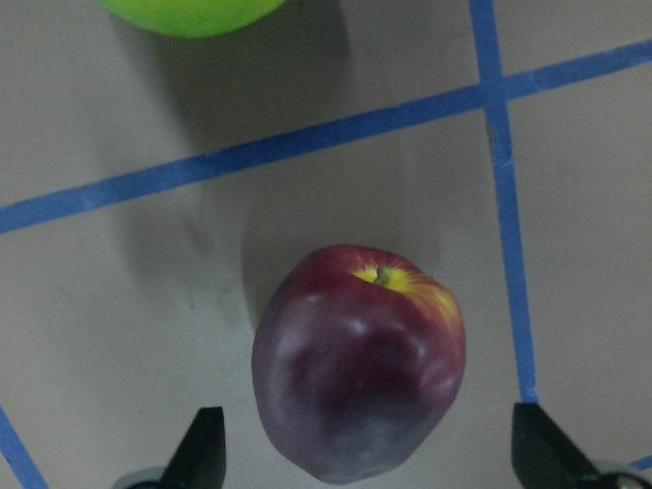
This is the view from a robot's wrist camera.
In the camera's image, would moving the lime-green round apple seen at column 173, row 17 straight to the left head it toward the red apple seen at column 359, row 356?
no
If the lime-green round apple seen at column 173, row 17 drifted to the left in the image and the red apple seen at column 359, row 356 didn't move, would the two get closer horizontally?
no
